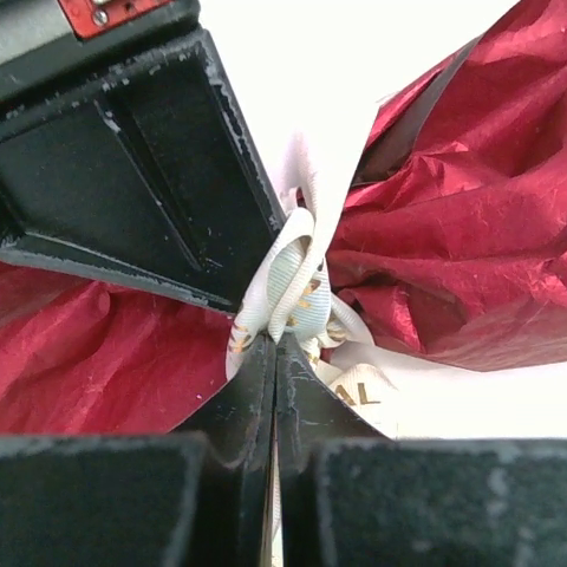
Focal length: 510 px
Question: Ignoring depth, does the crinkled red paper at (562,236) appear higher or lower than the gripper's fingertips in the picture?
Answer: higher

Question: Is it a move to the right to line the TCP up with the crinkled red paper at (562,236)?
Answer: yes

